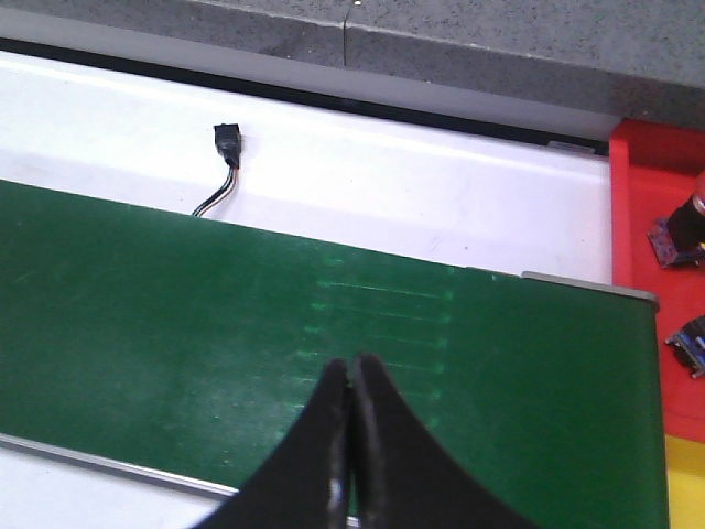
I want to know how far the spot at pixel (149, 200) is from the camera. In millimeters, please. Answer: around 438 millimeters
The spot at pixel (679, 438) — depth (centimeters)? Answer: around 31.3 centimeters
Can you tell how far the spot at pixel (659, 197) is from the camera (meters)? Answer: around 0.438 meters
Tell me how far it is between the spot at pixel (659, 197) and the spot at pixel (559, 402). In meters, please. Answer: around 0.238 meters
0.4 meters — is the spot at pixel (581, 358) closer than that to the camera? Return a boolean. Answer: true
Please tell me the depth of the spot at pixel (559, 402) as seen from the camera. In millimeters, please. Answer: around 288 millimeters
